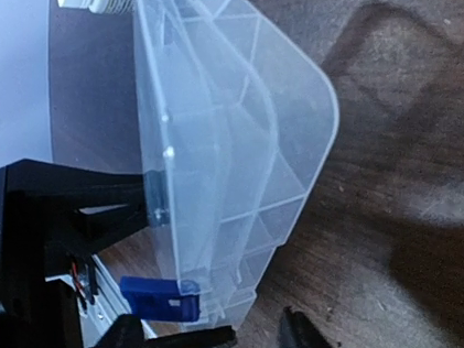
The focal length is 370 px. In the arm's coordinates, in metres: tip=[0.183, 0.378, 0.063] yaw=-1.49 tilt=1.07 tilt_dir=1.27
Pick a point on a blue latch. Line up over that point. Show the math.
Blue latch: pixel (153, 298)
Where the gripper would land: (335, 279)
Gap right in the image ≈ -0.007 m
Gap up in the image ≈ 0.011 m, after correcting for the viewing angle (in raw pixels, the point is below the landing spot)
Image right, in the arm's axes = (cos(yaw), sin(yaw)) = (cos(-1.49), sin(-1.49)) = (0.081, -0.997)
Image up, in the arm's axes = (-sin(yaw), cos(yaw)) = (0.997, 0.081)
Move = gap right × image right + gap up × image up = -0.007 × (0.081, -0.997) + 0.011 × (0.997, 0.081) = (0.010, 0.008) m
Target = tip + move = (0.183, 0.378) + (0.010, 0.008) = (0.193, 0.386) m
Length of the move = √(0.010² + 0.008²) = 0.013 m
Already lined up (within 0.02 m)? 0.013 < 0.02, so yes
